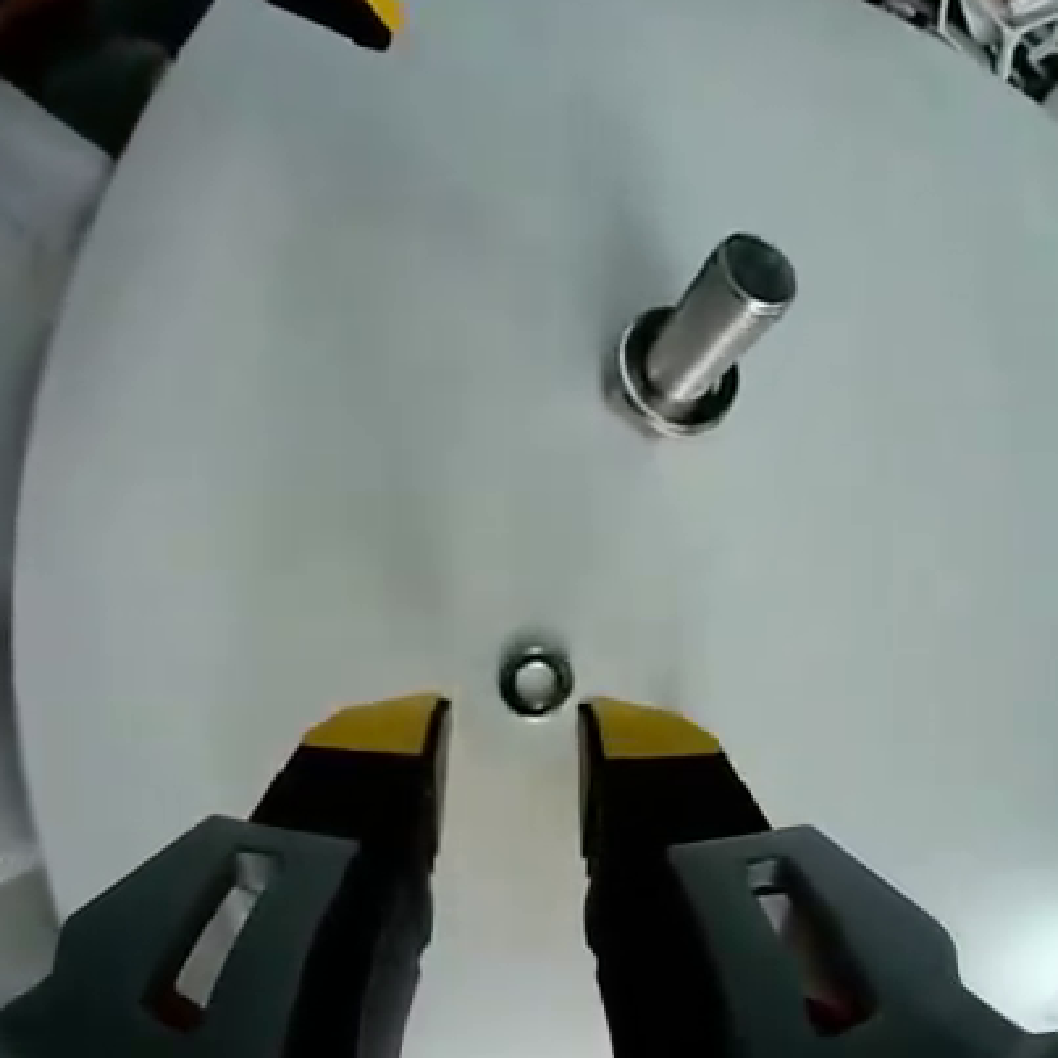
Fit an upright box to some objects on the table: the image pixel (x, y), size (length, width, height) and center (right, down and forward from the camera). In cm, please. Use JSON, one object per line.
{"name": "metal bolt", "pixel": [676, 366], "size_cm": [3.3, 2.5, 6.6], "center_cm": [4.0, -4.0, 12.4]}

